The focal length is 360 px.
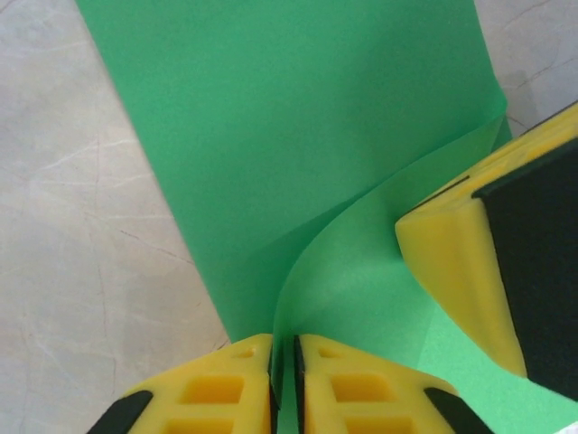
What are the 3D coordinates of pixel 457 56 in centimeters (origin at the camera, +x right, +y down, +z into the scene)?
(4.7, -4.4, 9.5)

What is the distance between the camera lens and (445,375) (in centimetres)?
10.3

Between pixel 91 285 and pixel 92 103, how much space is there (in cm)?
4.3

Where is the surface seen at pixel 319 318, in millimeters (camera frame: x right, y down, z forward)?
(9, 27, 95)

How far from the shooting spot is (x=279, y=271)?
92mm

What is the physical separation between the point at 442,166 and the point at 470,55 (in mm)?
31

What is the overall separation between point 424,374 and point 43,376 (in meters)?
0.088

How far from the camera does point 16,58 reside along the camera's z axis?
3.11 inches

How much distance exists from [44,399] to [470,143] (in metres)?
0.129

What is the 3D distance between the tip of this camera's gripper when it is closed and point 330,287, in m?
0.020

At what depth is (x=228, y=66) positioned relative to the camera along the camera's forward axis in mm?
86

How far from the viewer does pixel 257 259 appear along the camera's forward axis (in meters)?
0.091

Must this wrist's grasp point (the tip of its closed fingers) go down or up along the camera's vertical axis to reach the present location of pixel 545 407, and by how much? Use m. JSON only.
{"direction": "down", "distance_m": 0.024}

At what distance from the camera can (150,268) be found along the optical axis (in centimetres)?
8.8

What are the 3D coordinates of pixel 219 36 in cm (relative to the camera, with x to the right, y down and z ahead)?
(-1.6, -4.4, 8.5)

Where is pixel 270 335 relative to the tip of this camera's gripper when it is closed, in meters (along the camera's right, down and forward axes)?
(-0.004, -0.006, -0.006)

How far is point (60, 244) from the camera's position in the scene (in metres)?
0.084

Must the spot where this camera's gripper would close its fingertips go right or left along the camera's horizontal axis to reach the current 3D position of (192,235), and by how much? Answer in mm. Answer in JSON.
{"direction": "left", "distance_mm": 24}

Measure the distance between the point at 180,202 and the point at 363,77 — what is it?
5.6cm

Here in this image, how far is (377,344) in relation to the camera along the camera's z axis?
98 mm

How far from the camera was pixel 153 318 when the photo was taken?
8.9 centimetres
